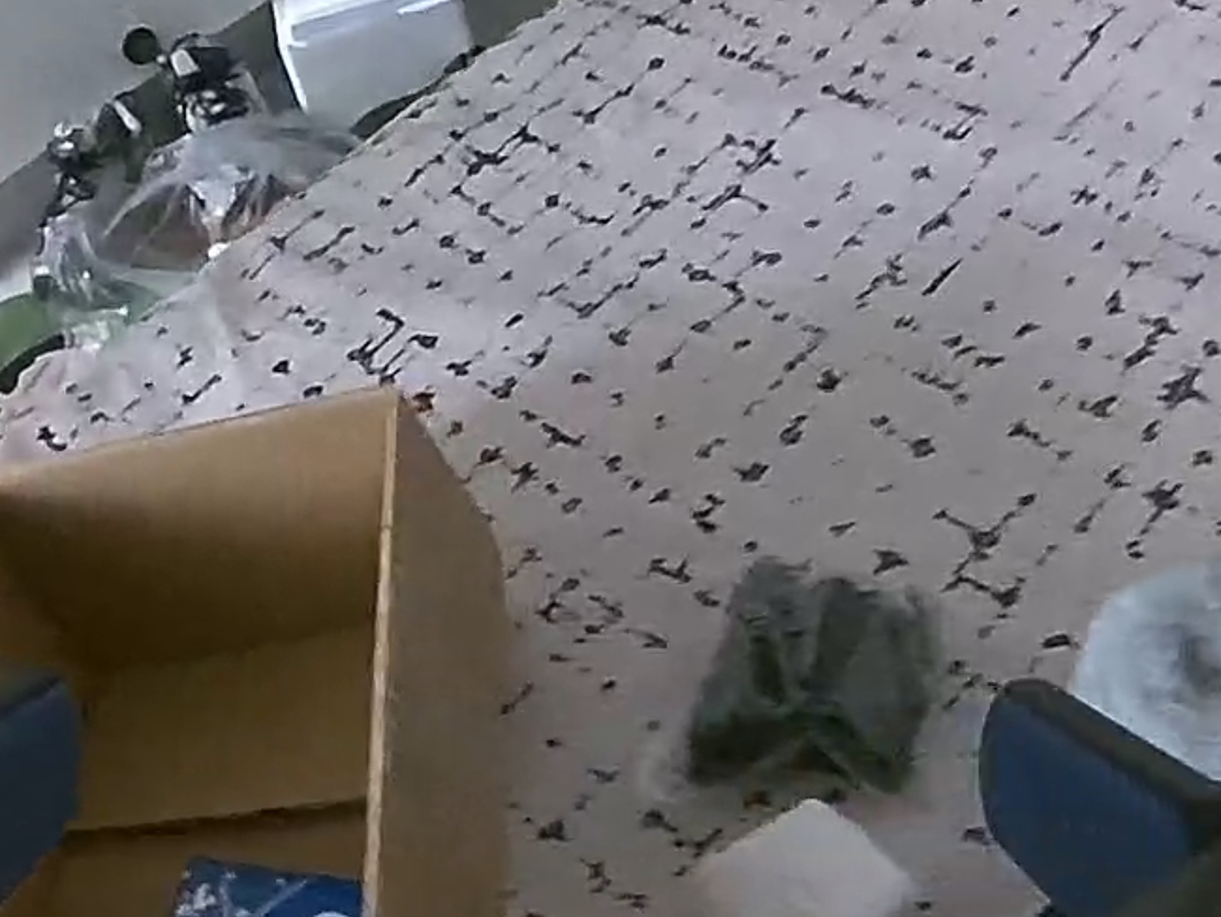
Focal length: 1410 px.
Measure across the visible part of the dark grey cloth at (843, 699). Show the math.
Real size ≈ 6.2 cm
Edges: (706, 668), (928, 719)
Size in the image = sqrt((928 - 706)^2 + (719 - 668)^2) = 228 px
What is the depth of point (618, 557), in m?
0.44
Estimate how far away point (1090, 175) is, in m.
0.49
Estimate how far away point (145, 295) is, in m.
1.27
